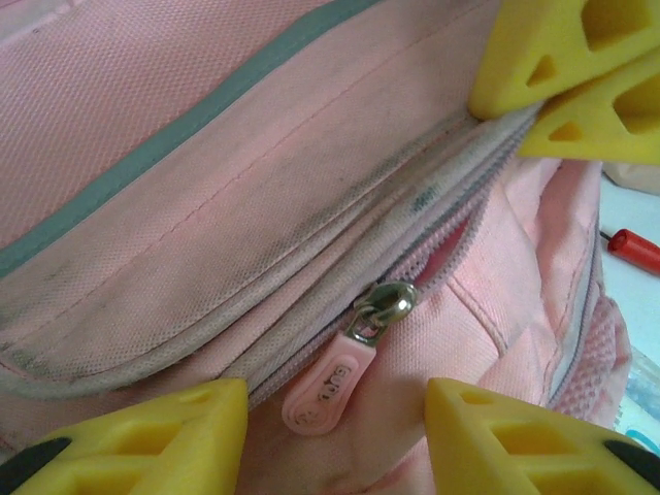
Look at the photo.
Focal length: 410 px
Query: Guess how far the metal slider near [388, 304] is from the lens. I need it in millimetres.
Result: roughly 83 millimetres
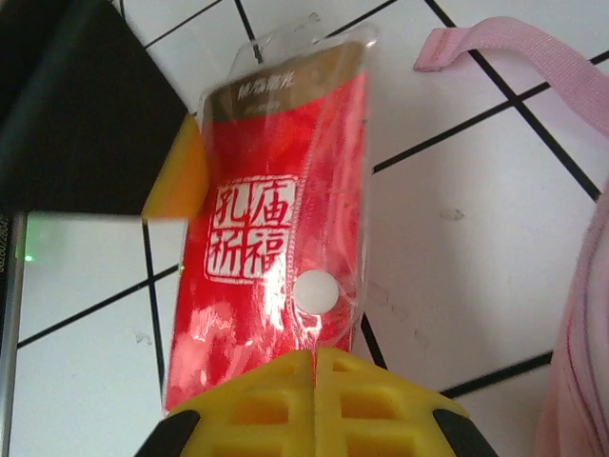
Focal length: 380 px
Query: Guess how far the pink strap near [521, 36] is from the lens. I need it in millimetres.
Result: roughly 177 millimetres
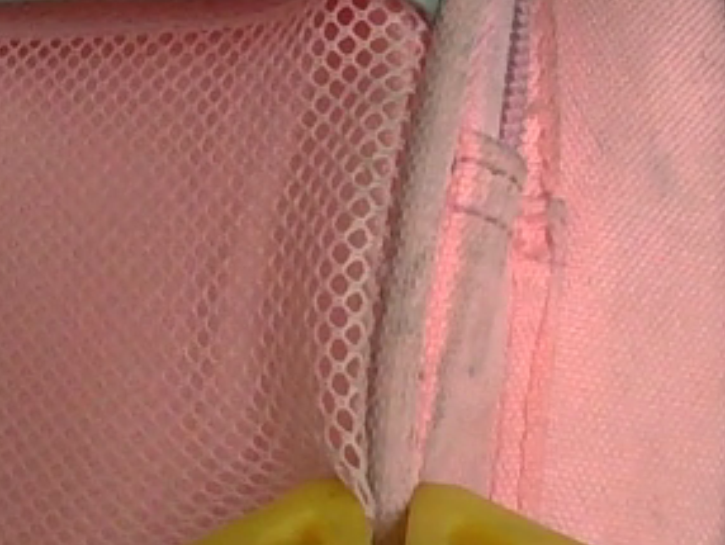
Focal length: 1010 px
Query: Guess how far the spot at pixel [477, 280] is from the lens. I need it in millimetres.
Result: roughly 96 millimetres
